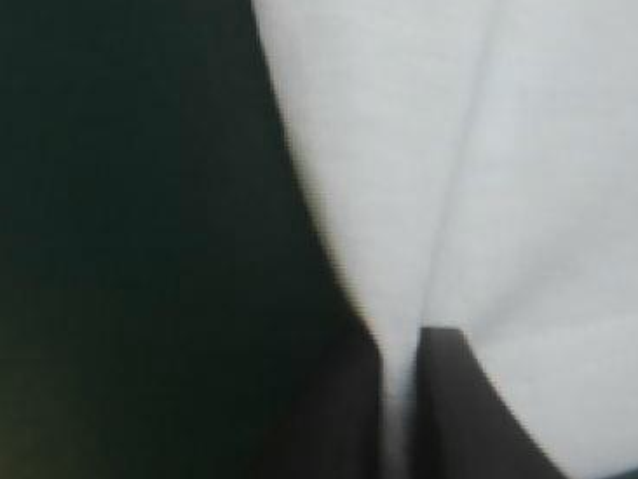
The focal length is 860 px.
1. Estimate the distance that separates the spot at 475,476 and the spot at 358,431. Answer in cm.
1.5 cm
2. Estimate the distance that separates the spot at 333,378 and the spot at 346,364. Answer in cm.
0.4 cm
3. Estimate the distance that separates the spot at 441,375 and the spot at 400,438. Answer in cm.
2.4 cm
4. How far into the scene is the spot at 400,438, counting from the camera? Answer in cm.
12.1 cm
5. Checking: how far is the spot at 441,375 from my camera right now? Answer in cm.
10.0 cm
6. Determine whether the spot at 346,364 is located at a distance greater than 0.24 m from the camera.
Nope
